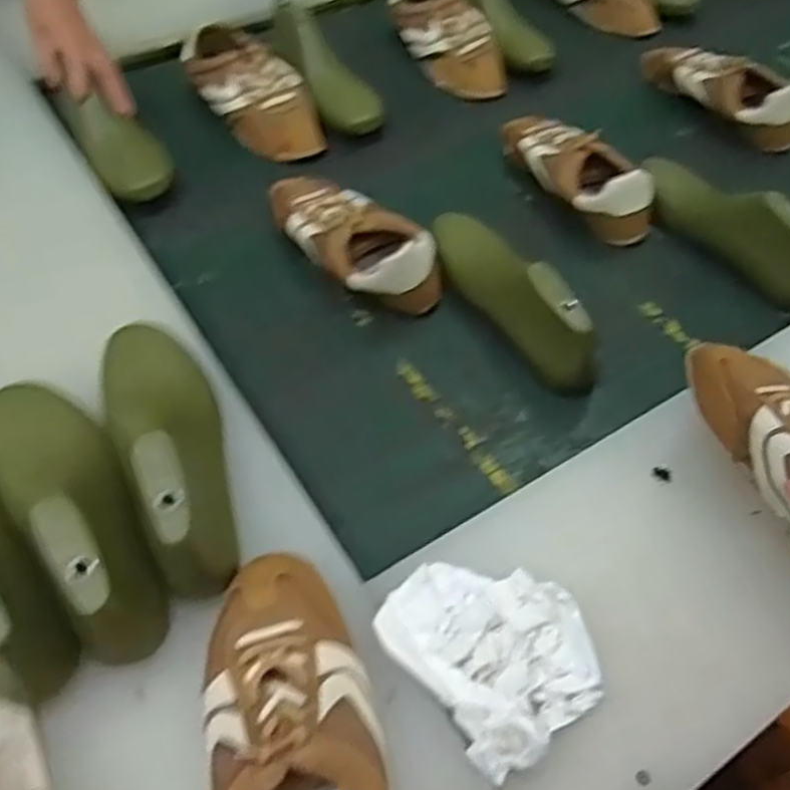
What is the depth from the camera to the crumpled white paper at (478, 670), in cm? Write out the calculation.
Edge pixels: (409, 575), (545, 752)
Real size across the view ≈ 15.6 cm
Size in the image = √((545 − 409)² + (752 − 575)²) = 223 px
Focal length ≈ 800 px
Distance = focal length × real size ÷ size in the image = 800 × 15.6 ÷ 223 = 56.0 cm
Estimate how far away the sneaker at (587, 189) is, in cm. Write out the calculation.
Edge pixels: (513, 119), (646, 236)
Real size across the view ≈ 20.8 cm
Size in the image = √((646 − 513)² + (236 − 119)²) = 177 px
Distance = focal length × real size ÷ size in the image = 800 × 20.8 ÷ 177 = 94.0 cm
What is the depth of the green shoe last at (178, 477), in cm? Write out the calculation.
Edge pixels: (125, 325), (223, 591)
Real size across the view ≈ 21.7 cm
Size in the image = √((223 − 125)² + (591 − 325)²) = 283 px
Distance = focal length × real size ÷ size in the image = 800 × 21.7 ÷ 283 = 61.3 cm
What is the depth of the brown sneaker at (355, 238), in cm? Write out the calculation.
Edge pixels: (268, 196), (441, 288)
Real size across the view ≈ 20.9 cm
Size in the image = √((441 − 268)² + (288 − 196)²) = 196 px
Distance = focal length × real size ÷ size in the image = 800 × 20.9 ÷ 196 = 85.3 cm
